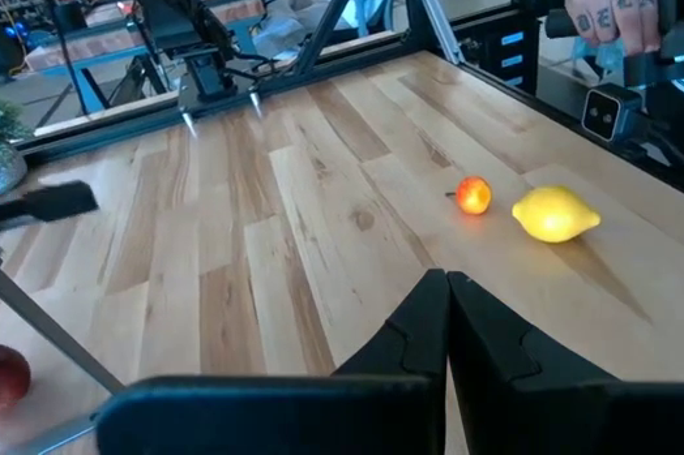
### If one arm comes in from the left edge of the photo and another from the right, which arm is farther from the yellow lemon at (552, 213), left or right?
left

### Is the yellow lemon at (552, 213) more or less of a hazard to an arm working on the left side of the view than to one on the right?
less

